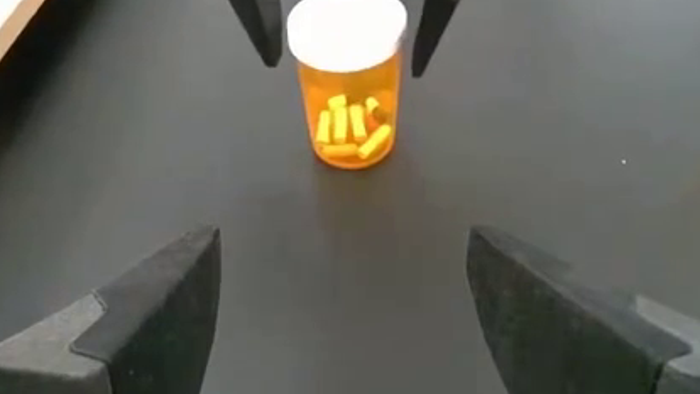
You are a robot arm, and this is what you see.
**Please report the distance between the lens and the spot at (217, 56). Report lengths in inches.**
11.6

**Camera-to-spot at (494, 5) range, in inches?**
12.2

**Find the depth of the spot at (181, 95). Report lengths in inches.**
11.0

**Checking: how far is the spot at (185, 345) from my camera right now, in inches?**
3.2

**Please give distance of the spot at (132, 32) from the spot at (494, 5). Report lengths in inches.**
8.3

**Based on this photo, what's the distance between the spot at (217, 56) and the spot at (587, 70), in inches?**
7.5

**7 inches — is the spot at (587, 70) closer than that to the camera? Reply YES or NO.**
NO

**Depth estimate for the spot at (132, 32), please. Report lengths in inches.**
12.4

